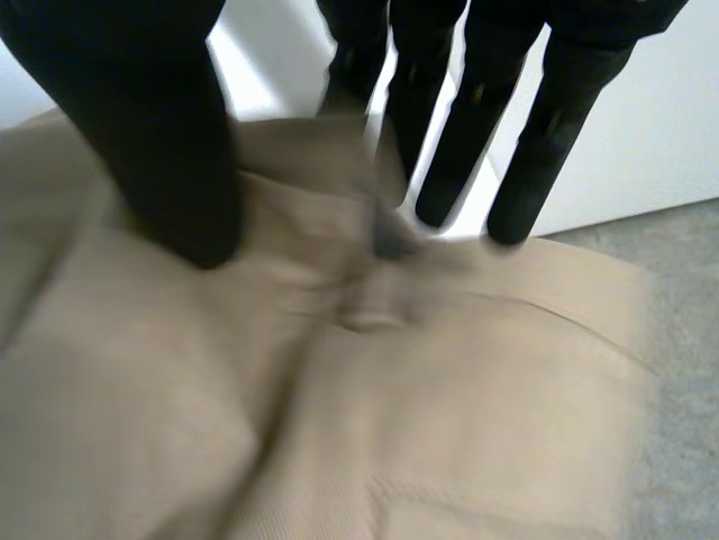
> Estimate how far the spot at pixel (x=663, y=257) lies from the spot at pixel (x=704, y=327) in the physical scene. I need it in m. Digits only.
0.140
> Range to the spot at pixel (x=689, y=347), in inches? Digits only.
24.7
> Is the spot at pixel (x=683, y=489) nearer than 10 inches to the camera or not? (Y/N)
N
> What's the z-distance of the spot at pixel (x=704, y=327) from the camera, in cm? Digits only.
63.1
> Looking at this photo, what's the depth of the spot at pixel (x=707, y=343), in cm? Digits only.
61.8
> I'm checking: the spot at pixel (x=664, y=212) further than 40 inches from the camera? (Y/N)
N
